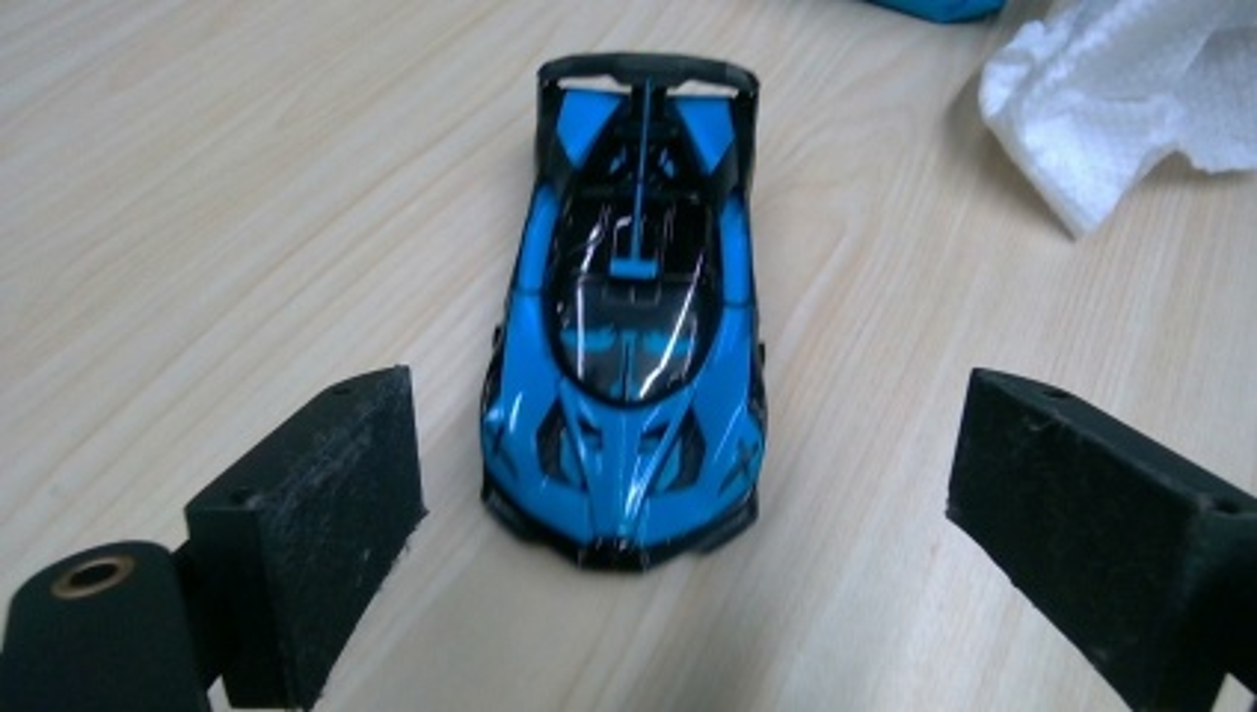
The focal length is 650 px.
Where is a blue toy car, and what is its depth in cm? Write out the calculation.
Position in the image: (621, 404)
Endpoints: (508, 311), (754, 311)
Apparent span = 754 - 508 = 246 px
True span ≈ 6.2 cm
Depth = focal length × true span / apparent span = 650 × 6.2 / 246 = 16.4 cm
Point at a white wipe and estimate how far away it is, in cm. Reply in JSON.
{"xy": [1119, 81], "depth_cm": 19.6}
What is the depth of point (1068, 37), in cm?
20.9
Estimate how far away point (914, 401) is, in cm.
17.7
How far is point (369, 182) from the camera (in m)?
0.218
